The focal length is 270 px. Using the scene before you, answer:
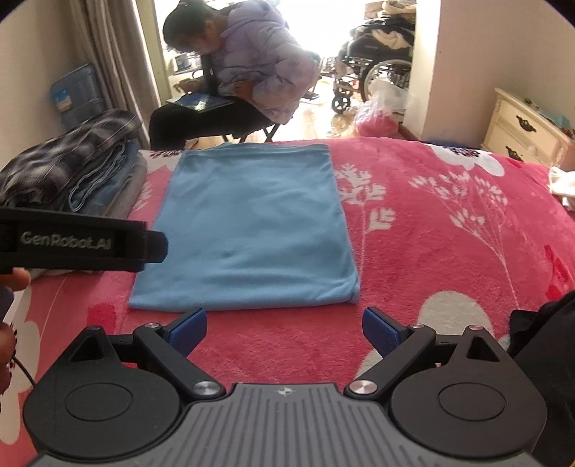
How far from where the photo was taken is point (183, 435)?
3.9 cm

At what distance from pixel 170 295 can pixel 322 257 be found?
0.162 meters

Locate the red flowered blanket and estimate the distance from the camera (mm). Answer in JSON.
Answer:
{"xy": [431, 230], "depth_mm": 298}

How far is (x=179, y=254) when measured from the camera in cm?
28.7

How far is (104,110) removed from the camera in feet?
3.038

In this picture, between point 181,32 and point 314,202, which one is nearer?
point 314,202

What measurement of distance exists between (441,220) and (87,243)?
0.362 metres

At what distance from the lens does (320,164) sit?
37.0 cm

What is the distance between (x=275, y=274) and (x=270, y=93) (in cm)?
72.4

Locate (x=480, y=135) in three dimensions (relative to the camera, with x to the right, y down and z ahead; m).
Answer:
(1.213, -0.682, 1.218)

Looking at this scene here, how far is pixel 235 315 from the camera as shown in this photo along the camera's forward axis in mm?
246

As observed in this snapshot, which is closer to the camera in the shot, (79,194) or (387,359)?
(387,359)

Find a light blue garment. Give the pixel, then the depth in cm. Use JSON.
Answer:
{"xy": [252, 230], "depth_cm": 30.2}

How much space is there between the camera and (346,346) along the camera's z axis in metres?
0.220

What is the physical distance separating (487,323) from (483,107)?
1.555 m

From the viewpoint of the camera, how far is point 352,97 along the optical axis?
1803 mm

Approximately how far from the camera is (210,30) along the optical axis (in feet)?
2.088

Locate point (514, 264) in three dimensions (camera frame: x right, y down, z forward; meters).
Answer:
(0.311, 0.026, 0.261)

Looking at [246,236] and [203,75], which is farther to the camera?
[203,75]
